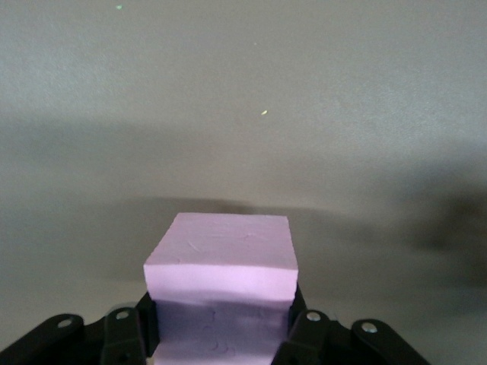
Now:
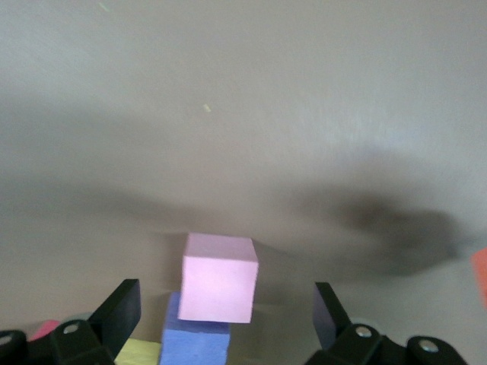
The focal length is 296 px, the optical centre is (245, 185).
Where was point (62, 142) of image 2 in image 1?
[87, 180]
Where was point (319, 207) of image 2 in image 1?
[424, 214]
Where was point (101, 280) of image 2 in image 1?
hidden
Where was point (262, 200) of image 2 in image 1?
[345, 215]
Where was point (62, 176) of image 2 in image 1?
[93, 221]
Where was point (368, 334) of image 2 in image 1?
on the gripper
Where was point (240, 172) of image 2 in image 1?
[312, 183]
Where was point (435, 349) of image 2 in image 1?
on the gripper
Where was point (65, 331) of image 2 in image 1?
on the gripper
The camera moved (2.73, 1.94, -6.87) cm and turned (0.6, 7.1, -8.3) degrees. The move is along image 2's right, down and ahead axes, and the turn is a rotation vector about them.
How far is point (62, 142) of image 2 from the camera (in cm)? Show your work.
Same point in image 1: (87, 180)
Lens distortion: small
Corrected for the turn = (87, 180) rotated by (-0.6, -7.1, 8.3) degrees = (39, 155)
Disparity in x = 39 - 62 = -23 px
Pixels from centre = 39 - 245 = -206 px
Depth = (focal length · move right - pixels from centre · move ahead) / disparity = (296 · 2.73 - (-206) · (-6.87)) / (-23) = (808.08 - 1415.22) / (-23) = -607.14 / (-23) = 26.4 cm
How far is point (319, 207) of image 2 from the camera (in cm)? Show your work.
Same point in image 1: (424, 214)
Lens distortion: small
Corrected for the turn = (424, 214) rotated by (-0.6, -7.1, 8.3) degrees = (372, 237)
Disparity in x = 372 - 319 = 53 px
Pixels from centre = 372 - 245 = 127 px
Depth = (focal length · move right - pixels from centre · move ahead) / disparity = (296 · 2.73 - 127 · (-6.87)) / 53 = (808.08 - (-872.49)) / 53 = 1680.57 / 53 = 31.7 cm
